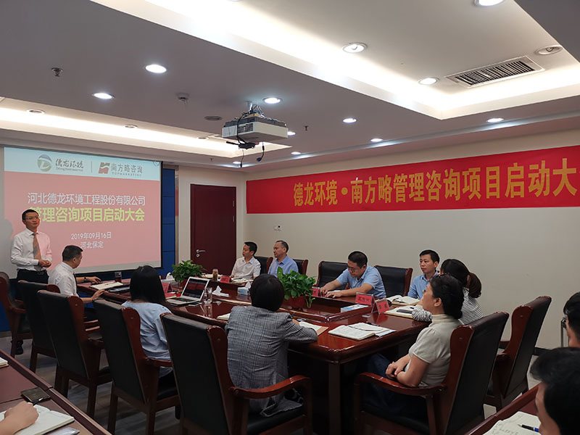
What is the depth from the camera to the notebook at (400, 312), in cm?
392.6
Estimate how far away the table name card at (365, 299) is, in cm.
458.9
